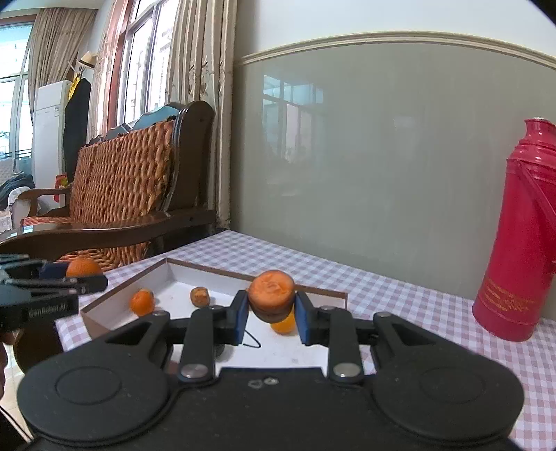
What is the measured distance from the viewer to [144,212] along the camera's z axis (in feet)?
2.344

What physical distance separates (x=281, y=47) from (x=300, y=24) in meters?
0.099

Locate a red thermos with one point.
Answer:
[521, 243]

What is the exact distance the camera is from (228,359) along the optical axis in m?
0.291

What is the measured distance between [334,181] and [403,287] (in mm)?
292

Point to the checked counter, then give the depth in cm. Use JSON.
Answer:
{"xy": [400, 298], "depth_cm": 43.5}

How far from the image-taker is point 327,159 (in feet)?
1.957

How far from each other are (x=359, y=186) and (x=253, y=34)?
613mm

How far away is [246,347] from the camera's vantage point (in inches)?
12.40

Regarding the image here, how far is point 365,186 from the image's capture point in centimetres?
55.4

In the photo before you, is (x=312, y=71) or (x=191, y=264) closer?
(x=191, y=264)

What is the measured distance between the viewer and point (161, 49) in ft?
3.910

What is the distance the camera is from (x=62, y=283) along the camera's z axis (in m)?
0.144

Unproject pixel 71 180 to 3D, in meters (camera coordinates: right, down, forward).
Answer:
(-1.751, -0.475, 1.729)

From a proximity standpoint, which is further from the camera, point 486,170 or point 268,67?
point 268,67

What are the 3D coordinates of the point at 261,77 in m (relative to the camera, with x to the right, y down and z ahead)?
(-0.031, -0.461, 0.657)

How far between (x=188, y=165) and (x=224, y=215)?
0.192m

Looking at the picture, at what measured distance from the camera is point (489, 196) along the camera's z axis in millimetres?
377

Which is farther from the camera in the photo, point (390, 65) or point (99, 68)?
point (99, 68)
